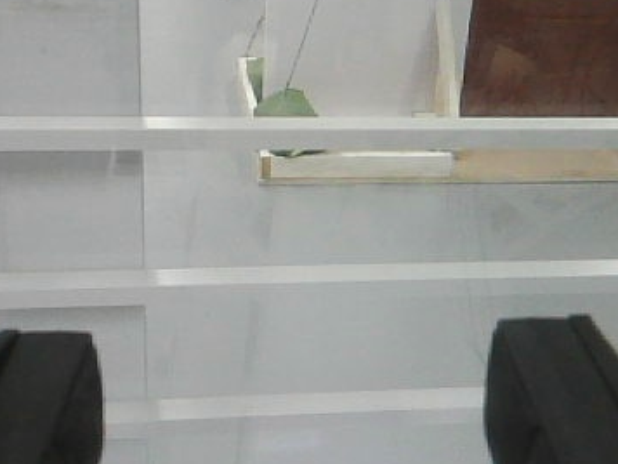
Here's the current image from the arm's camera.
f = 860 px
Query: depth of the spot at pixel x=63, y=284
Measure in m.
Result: 0.360 meters
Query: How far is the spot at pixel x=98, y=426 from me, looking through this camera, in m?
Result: 0.113 meters
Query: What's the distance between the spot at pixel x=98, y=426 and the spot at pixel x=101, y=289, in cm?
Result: 25.9 centimeters
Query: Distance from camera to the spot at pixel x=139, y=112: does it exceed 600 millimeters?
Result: no
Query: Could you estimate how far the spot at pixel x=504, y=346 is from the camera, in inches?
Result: 4.2 inches
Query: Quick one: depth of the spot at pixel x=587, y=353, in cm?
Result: 10.5 centimeters
